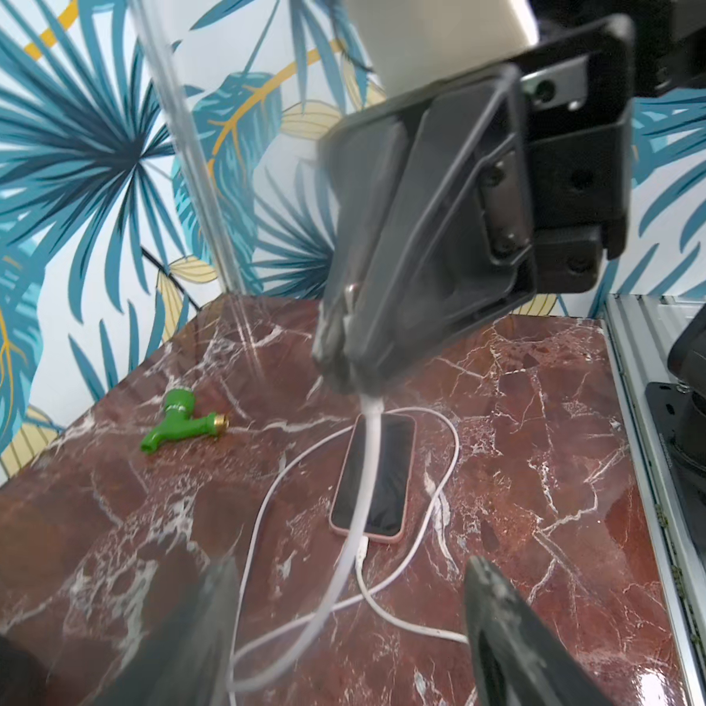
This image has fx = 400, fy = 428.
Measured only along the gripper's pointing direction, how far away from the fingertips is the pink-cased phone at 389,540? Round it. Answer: about 19 cm
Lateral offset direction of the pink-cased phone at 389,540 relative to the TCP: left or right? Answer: right
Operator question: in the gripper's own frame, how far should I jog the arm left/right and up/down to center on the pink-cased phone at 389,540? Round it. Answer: right: 4 cm; down: 23 cm
